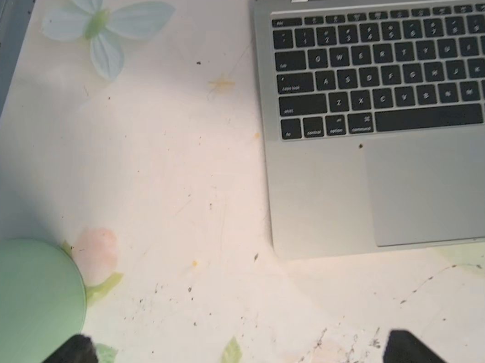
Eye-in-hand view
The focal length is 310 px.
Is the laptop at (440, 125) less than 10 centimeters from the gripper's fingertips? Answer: No
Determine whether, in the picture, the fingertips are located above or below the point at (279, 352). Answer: Above
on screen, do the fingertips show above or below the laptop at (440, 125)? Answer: Below
